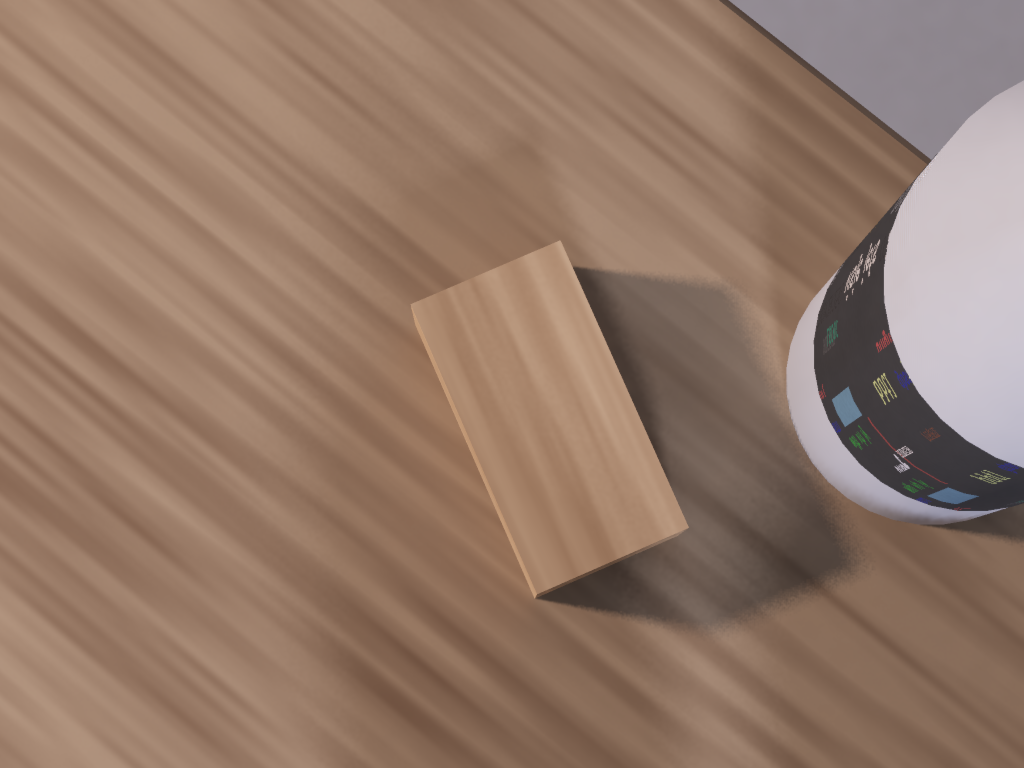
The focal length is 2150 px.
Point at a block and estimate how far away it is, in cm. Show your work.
Pixel: (548, 419)
Endpoints: (484, 273), (611, 563)
Span in pixels = sqrt((611 - 484)**2 + (563 - 273)**2) = 317 px
Actual span ~ 6.3 cm
Depth = focal length * actual span / span in pixels = 2150 * 6.3 / 317 = 42.7 cm
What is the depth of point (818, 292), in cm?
45.7
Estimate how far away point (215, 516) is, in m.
0.45
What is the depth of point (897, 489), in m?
0.41
